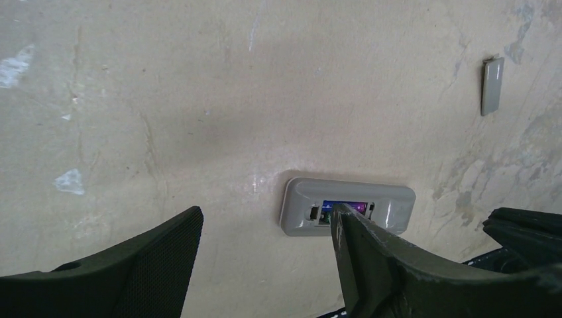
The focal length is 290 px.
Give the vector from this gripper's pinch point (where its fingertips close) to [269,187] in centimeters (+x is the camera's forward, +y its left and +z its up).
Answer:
(8.4, 0.5, 0.3)

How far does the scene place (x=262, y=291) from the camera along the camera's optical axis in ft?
0.84

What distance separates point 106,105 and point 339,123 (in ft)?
0.56

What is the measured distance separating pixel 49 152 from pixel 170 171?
0.07m

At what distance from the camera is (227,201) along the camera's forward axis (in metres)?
0.22

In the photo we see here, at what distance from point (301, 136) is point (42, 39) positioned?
0.17m

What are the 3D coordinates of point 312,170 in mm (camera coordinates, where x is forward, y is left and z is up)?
(243, -23, -8)

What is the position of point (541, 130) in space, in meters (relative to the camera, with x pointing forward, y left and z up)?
(0.347, -0.316, 0.039)

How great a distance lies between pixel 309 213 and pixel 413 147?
13.0 centimetres

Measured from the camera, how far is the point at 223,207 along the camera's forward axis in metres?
0.22

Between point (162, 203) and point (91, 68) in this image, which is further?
point (162, 203)

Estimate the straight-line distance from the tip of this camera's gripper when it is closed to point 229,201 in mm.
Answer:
83

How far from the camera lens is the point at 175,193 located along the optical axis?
206mm

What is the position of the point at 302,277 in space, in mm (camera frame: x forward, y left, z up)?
(267, -16, -109)

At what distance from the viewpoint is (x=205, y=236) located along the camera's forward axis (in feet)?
0.73

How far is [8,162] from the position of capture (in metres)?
0.17

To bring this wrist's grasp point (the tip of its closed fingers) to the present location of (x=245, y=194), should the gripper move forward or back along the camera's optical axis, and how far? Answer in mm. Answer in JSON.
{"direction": "forward", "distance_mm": 78}

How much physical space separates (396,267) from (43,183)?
20.7cm

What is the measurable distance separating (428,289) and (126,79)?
19.4cm

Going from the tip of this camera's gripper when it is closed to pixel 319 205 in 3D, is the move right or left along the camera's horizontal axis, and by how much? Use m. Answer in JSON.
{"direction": "right", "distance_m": 0.035}

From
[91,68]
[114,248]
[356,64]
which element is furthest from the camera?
[356,64]

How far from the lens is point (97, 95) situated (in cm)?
17.5

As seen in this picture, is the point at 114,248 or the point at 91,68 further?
the point at 91,68

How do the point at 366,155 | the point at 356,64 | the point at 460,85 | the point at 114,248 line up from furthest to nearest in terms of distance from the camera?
the point at 460,85 > the point at 366,155 > the point at 356,64 > the point at 114,248

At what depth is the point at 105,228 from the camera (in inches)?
7.66

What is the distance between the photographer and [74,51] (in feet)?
0.54
